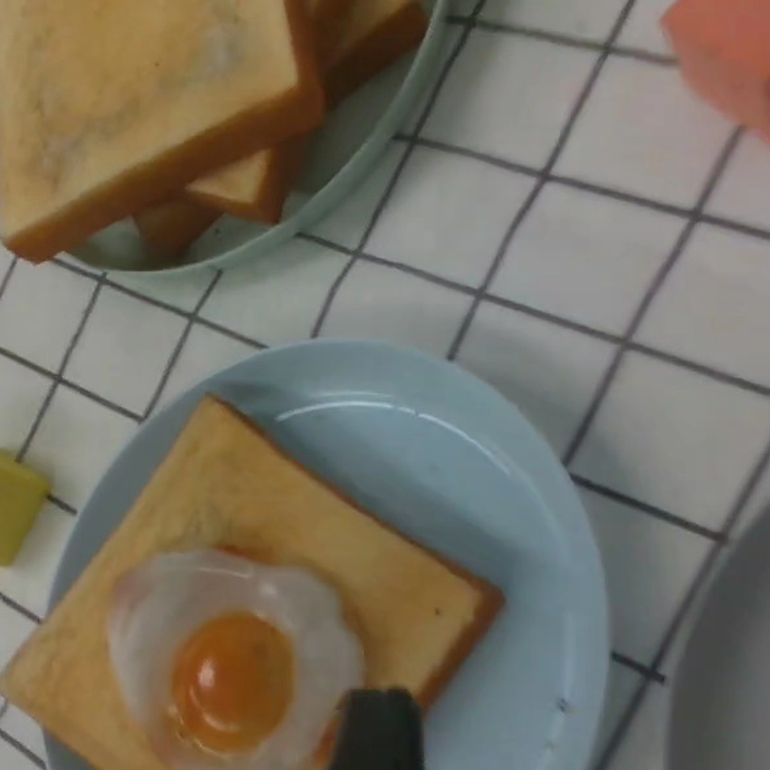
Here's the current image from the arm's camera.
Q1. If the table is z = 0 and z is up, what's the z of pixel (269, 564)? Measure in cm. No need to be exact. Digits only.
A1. 2

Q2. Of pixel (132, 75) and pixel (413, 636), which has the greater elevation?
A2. pixel (132, 75)

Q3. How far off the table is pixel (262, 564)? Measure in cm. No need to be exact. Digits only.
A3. 2

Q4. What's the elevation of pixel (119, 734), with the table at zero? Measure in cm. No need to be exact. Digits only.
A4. 3

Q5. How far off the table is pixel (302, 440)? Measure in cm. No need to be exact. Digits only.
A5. 0

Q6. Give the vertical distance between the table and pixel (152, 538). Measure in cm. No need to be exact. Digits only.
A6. 3

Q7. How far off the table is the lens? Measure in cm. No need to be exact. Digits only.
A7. 31

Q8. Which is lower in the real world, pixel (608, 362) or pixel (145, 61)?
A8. pixel (608, 362)

